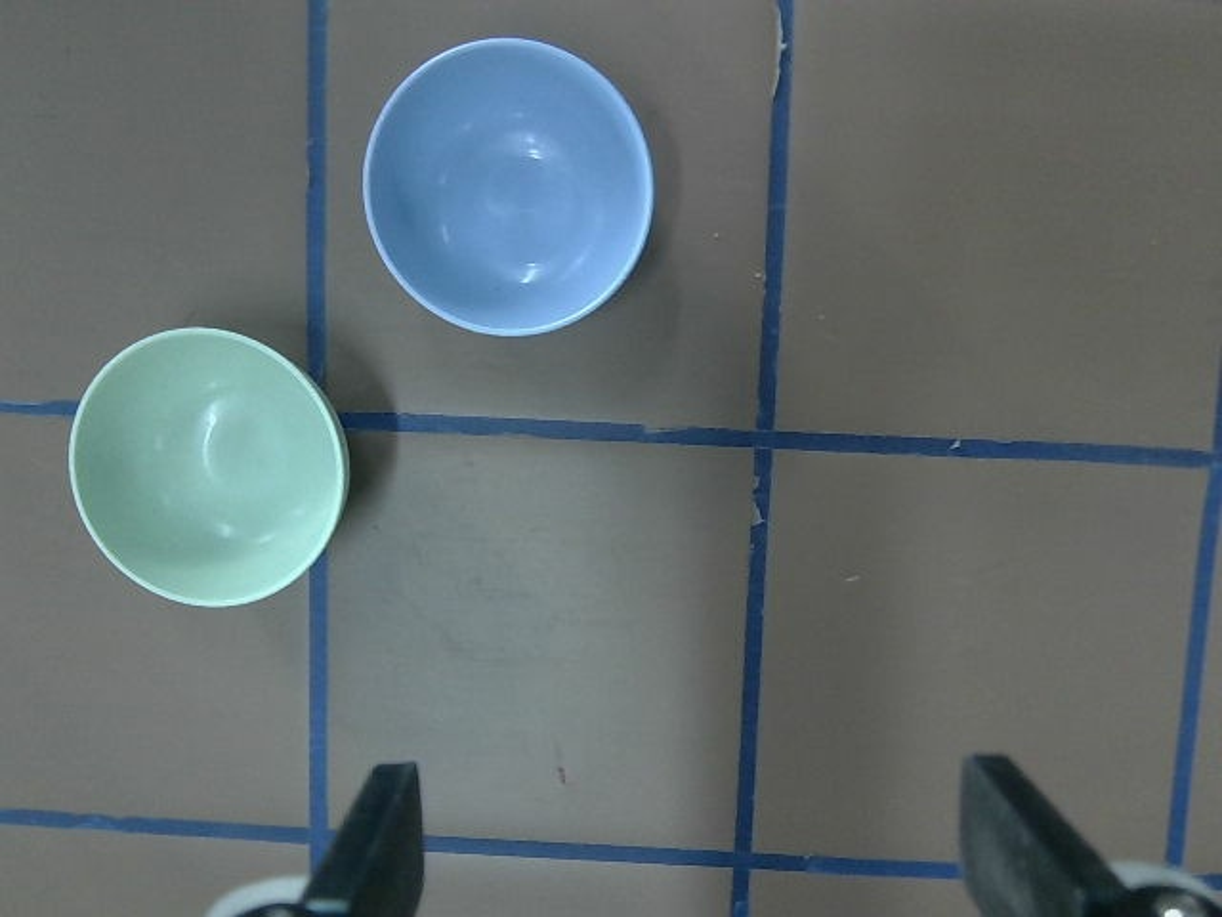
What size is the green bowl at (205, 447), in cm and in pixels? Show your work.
Physical size ≈ 13.5 cm
Opposite edges: (105, 365), (307, 567)
Apparent size = √((307 − 105)² + (567 − 365)²) = 286 px
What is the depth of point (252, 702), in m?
0.498
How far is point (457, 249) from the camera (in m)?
0.454
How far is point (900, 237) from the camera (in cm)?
46.1
